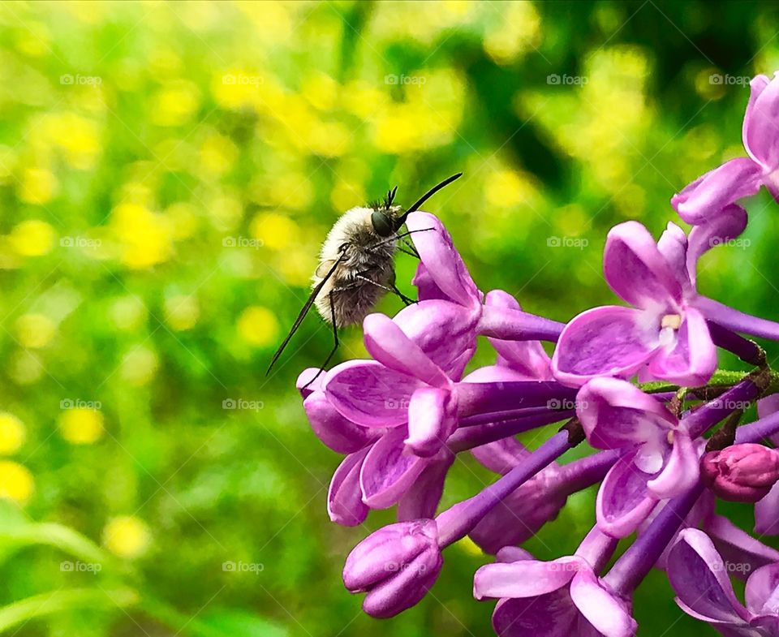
Of the flower bud at column 394, row 566 and the bee fly, the one sitting further away is the bee fly.
The span of the bee fly from edge to edge is 0.009 m.
The lilac petal at column 525, row 578 lies at roughly 0.085 m from the camera.
The physical length of the bee fly comes to roughly 0.023 m.
